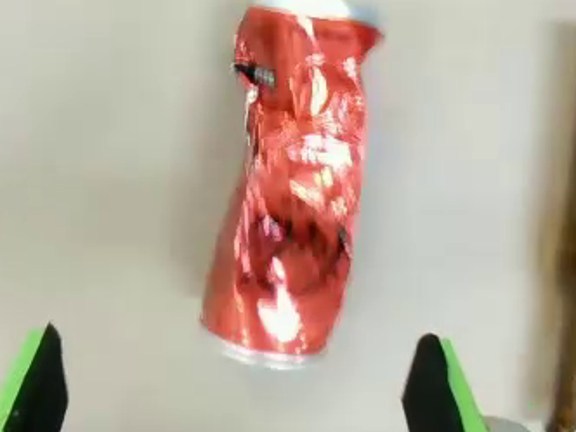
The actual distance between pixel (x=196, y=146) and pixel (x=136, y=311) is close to seventy-four millimetres.
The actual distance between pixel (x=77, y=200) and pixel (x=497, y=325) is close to one hundred ninety-nine millimetres.
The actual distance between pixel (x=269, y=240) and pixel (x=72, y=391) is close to one hundred twenty-three millimetres.
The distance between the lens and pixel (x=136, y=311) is two hundred fifty-eight millimetres.
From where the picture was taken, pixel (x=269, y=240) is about two hundred fourteen millimetres away.
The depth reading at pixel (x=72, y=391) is two hundred sixty-one millimetres.
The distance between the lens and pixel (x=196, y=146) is two hundred forty-eight millimetres.
